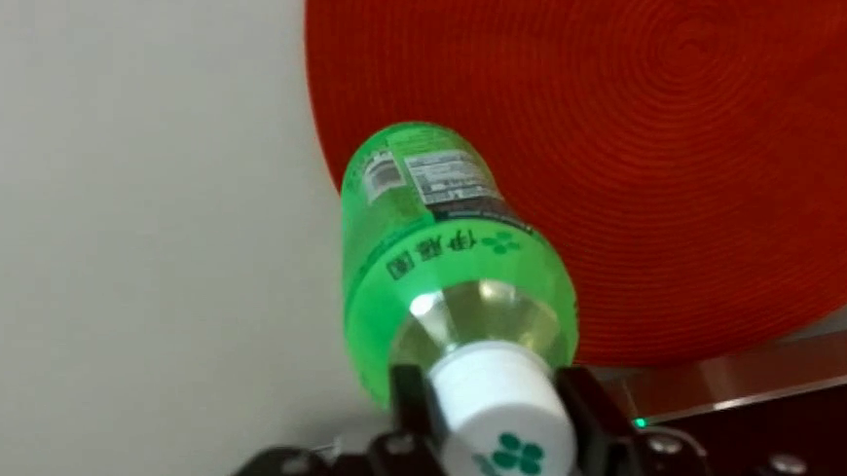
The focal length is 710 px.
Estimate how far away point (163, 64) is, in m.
0.342
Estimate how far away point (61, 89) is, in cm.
34.6
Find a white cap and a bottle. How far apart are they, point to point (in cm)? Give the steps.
White cap: pixel (506, 450), depth ≈ 15.5 cm
Bottle: pixel (455, 279), depth ≈ 18.7 cm
Gap in the image plane ≈ 4.0 cm
Depth gap = 18.7 - 15.5 = 3.2 cm
Distance = √(gap in the image plane² + depth gap²) = √(4.0² + 3.2²) = 5.1 cm
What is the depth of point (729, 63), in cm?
35.0
